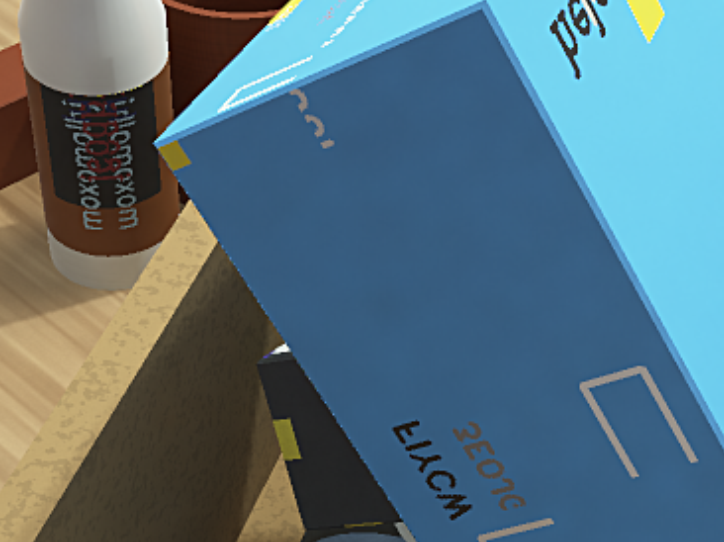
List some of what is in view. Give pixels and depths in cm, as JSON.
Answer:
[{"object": "box", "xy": [620, 289], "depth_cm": 25.6}, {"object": "bottle", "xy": [95, 80], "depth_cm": 52.5}]

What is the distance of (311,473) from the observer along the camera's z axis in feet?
1.237

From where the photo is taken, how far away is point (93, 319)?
0.571 meters

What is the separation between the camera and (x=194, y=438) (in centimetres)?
43.8

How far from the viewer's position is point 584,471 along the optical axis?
27.7 centimetres

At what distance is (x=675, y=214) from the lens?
0.894ft

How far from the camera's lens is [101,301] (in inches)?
22.74

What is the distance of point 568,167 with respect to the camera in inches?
9.76
